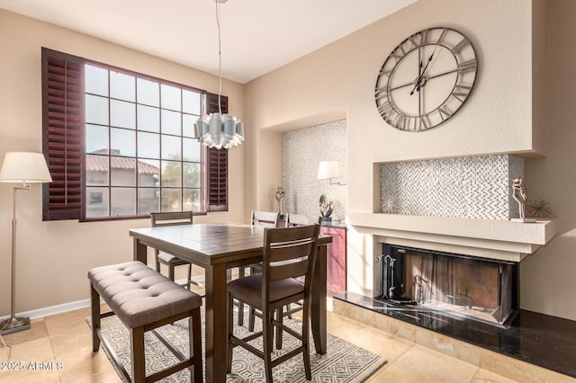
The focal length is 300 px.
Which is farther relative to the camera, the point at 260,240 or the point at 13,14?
the point at 13,14

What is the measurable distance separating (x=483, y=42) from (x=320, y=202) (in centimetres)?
223

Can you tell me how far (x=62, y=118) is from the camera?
9.73ft

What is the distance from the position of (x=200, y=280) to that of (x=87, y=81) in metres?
2.75

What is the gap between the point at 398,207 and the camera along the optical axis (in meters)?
2.96

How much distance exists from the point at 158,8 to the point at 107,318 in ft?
9.71

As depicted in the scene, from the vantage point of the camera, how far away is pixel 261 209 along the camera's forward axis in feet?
14.2

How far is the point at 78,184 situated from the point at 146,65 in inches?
64.0

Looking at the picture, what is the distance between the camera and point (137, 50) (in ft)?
11.5

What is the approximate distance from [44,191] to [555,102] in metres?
4.62

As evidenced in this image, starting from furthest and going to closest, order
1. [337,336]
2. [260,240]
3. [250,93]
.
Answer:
1. [250,93]
2. [337,336]
3. [260,240]

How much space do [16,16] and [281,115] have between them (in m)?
2.80

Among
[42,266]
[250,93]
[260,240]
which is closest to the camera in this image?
[260,240]

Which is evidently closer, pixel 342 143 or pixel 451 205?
pixel 451 205

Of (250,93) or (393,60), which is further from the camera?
(250,93)

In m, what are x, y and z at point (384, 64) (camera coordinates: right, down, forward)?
(0.93, -1.22, 2.83)

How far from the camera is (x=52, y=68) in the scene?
9.55 feet

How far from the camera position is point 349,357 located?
2.16 m

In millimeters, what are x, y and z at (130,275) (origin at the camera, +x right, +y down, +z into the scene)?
(-1097, 588, 2066)

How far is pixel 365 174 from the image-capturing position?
301 cm

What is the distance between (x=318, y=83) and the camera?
3.49 meters

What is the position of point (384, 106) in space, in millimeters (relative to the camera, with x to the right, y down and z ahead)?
(925, -814, 2830)

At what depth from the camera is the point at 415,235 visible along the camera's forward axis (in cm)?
261
